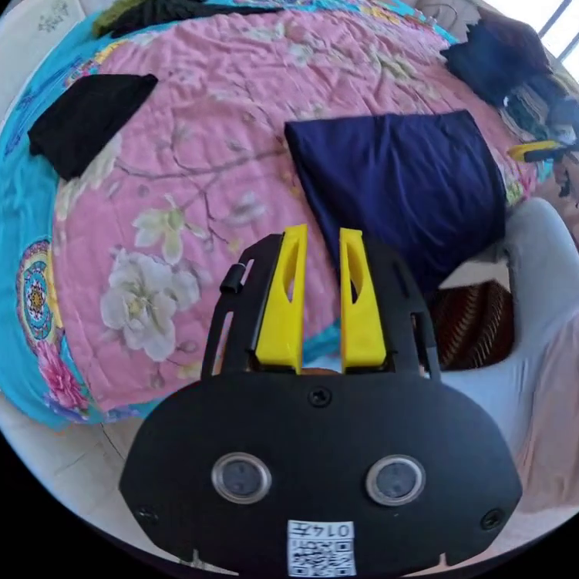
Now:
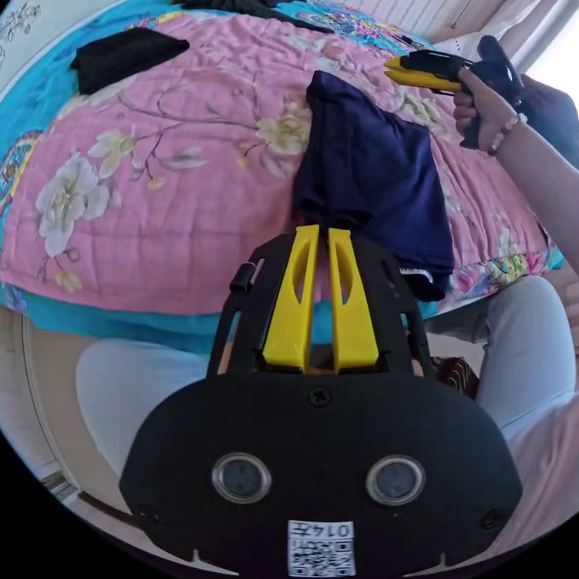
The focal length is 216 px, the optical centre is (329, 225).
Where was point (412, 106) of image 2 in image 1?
[389, 68]
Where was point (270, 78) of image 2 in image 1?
[263, 88]
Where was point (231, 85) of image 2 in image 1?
[237, 112]
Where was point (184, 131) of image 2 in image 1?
[225, 181]
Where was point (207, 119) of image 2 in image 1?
[238, 159]
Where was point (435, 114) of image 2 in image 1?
[411, 70]
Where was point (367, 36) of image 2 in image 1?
[312, 0]
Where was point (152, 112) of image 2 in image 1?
[176, 173]
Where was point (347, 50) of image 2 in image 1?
[308, 27]
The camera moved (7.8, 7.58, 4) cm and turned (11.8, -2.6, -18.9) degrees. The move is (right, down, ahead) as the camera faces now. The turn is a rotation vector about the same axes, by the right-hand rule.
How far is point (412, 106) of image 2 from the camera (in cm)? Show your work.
Match in image 1: (389, 68)
Lens distortion: too large to triangulate
Depth ≈ 48.6 cm
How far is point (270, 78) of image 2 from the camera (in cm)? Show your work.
Match in image 1: (263, 88)
Lens distortion: too large to triangulate
Depth ≈ 32.0 cm
